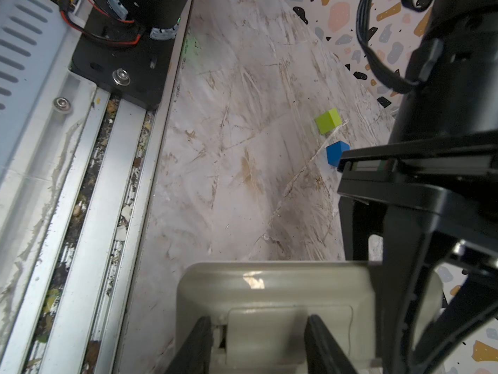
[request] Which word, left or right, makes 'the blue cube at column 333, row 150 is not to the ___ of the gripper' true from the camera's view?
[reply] Left.
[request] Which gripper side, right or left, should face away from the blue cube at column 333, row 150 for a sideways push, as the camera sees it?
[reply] Left.
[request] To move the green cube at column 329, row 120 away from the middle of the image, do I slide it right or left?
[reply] Right.
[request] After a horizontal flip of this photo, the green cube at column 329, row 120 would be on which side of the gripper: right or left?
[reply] Left.
